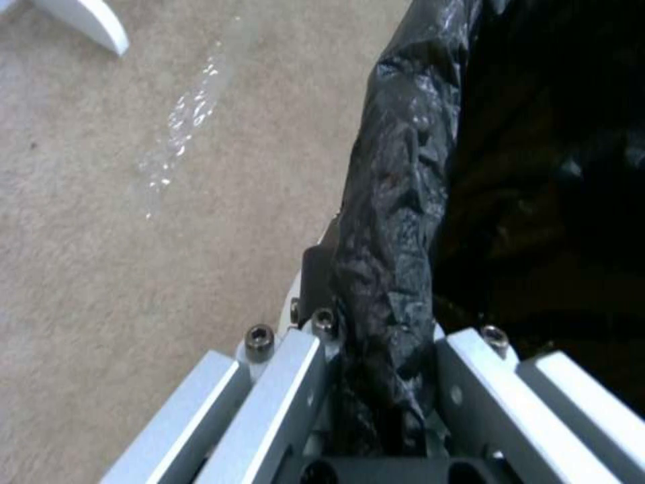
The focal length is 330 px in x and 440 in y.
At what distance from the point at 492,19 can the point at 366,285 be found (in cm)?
11.4

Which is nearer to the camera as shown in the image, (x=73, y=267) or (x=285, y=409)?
(x=285, y=409)

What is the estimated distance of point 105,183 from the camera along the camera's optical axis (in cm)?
42.8

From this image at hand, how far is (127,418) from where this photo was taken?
34.6 centimetres

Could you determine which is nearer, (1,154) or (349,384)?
(349,384)

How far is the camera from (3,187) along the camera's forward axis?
39.3 cm

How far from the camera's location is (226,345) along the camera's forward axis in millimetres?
397

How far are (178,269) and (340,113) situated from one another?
33.4 centimetres

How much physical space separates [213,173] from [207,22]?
0.795ft

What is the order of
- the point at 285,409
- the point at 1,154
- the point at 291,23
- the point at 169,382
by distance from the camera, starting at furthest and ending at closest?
the point at 291,23 > the point at 1,154 > the point at 169,382 > the point at 285,409

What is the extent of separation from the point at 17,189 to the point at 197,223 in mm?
211

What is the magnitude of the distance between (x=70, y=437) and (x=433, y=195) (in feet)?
1.31

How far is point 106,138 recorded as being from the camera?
0.45m

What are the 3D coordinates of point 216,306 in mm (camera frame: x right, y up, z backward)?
(-133, -61, -410)

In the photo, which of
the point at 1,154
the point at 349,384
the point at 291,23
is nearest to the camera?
the point at 349,384

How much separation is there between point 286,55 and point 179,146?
240 mm

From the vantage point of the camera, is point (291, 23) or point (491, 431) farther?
point (291, 23)

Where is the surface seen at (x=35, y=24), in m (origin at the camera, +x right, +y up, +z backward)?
(-0.427, 0.242, -0.484)

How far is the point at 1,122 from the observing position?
419 millimetres

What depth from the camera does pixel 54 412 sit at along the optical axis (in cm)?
33.2

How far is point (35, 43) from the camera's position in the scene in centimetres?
47.3

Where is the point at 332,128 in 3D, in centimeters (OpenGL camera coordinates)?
(1.8, 14.6, -56.3)

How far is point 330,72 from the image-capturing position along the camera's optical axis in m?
0.61
